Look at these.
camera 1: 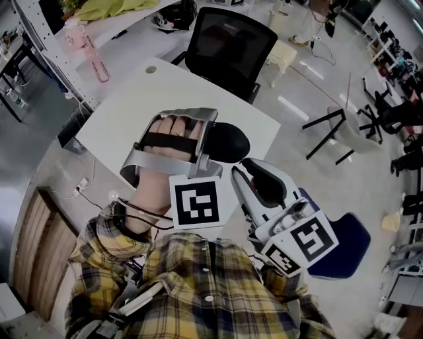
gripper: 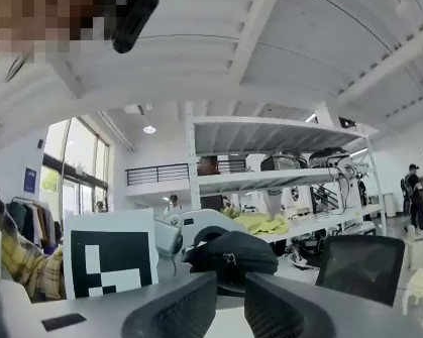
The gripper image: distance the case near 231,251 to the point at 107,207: 231.1 in
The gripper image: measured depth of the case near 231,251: 4.2 in
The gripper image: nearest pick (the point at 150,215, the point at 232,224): the point at 150,215
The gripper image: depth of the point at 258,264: 3.9 in
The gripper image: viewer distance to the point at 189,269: 4.8 in
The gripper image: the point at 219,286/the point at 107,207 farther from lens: the point at 107,207
